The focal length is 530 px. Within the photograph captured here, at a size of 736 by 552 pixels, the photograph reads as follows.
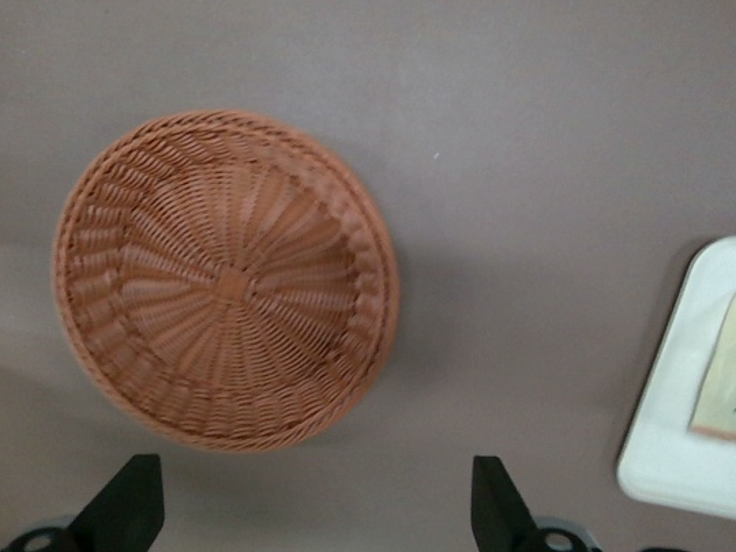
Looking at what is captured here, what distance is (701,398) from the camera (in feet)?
1.63

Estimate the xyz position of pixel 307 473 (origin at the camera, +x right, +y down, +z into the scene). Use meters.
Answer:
(-0.062, 0.203, 0.533)

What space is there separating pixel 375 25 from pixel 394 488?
43.6cm

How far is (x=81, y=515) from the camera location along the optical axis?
0.368ft

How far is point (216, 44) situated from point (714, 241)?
0.47m

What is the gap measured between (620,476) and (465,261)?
0.27 metres

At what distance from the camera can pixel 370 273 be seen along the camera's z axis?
1.499 ft

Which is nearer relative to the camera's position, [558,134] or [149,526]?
[149,526]

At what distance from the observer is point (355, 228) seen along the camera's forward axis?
44.9cm

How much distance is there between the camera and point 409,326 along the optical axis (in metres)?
0.50

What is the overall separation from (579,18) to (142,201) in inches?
15.79

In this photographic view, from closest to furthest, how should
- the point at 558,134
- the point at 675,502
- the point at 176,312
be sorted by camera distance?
the point at 558,134 → the point at 176,312 → the point at 675,502

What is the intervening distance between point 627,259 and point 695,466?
22.3cm

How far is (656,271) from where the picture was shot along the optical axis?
1.576 ft

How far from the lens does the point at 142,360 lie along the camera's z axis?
490 mm

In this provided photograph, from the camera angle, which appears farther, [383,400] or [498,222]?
[383,400]

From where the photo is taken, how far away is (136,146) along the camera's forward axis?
417 mm

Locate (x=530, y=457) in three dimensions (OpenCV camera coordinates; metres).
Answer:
(0.162, 0.181, 0.522)

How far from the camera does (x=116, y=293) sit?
18.93 inches

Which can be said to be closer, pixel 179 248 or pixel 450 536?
pixel 179 248

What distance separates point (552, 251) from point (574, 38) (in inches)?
6.98

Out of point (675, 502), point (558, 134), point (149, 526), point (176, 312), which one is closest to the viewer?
point (149, 526)

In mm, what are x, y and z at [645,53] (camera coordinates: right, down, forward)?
(229, -183, 444)
